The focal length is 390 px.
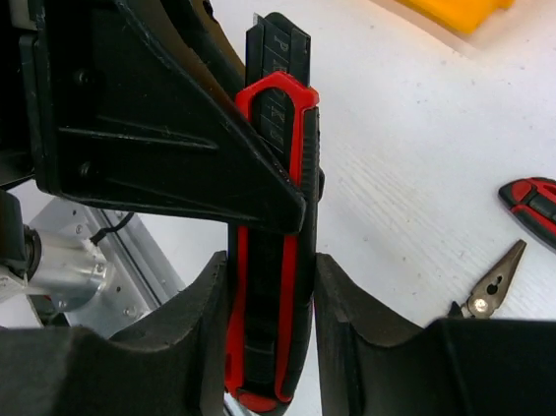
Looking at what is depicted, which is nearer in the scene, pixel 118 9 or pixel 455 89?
pixel 118 9

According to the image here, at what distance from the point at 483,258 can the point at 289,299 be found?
0.236 m

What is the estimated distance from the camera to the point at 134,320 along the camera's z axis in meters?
0.389

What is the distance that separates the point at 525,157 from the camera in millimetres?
315

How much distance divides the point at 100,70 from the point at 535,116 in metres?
0.340

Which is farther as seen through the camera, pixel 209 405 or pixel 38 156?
pixel 38 156

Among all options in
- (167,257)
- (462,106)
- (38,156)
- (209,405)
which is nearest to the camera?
(209,405)

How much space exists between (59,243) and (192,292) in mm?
331

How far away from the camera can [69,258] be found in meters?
0.379

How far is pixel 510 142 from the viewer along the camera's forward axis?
32.2 cm

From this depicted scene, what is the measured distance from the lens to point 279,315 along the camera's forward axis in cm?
13.7

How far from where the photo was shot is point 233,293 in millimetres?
137

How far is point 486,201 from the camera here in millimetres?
316

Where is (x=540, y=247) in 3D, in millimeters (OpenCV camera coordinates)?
(202, 30, 296)

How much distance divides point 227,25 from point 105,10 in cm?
39.2

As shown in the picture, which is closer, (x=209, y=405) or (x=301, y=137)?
(x=209, y=405)

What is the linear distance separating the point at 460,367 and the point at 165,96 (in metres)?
0.103

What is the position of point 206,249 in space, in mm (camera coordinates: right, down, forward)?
(-73, 42, 394)

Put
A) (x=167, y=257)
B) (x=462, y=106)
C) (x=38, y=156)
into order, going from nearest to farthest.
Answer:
(x=38, y=156), (x=462, y=106), (x=167, y=257)

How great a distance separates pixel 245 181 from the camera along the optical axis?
0.118 m

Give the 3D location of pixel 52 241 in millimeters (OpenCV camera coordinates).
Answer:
(-215, 32, 366)

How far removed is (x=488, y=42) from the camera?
349 mm

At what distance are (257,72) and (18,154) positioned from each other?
3.13 inches
